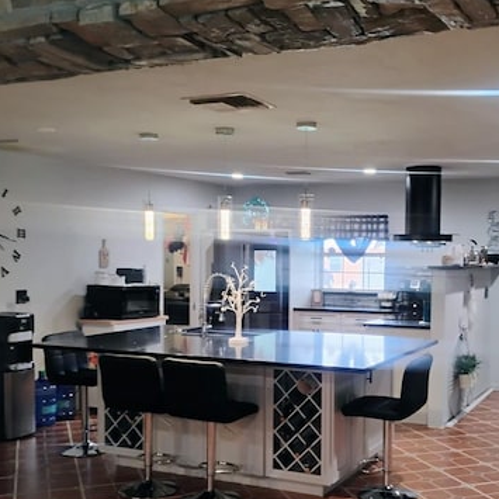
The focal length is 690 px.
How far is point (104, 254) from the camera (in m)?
6.875
